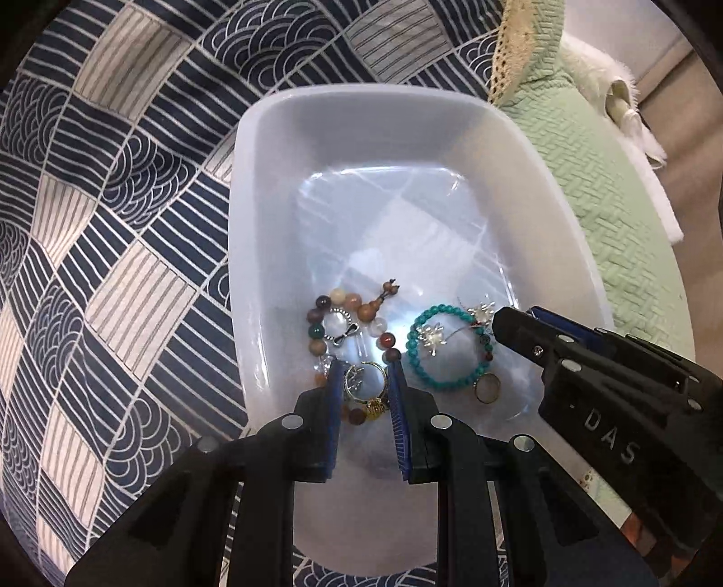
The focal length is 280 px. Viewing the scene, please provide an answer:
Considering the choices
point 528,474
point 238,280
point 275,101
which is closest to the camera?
point 528,474

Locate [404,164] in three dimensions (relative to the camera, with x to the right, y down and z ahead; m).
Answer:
(0.039, -0.119, 0.221)

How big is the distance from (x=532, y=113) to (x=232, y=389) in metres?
0.358

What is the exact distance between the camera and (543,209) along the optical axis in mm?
162

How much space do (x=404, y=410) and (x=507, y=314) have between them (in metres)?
0.076

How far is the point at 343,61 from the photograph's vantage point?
0.488 ft

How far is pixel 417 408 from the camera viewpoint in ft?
0.295

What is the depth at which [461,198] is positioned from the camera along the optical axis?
0.220 meters

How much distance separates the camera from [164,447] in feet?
0.405

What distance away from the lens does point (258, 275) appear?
11.0cm

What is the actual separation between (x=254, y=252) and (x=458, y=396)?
153mm

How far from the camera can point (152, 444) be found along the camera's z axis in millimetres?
121

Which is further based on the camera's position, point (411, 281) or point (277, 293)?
point (411, 281)

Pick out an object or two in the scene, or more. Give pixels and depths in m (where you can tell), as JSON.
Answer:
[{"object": "white bin", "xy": [253, 190], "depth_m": 0.122}, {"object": "gold ring", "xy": [368, 389]}]

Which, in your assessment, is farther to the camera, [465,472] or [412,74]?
[412,74]

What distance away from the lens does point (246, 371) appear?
0.322ft

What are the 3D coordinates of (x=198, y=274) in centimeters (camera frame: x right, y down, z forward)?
(-10.8, -1.8, 16.3)

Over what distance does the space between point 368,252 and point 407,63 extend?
16.6 cm
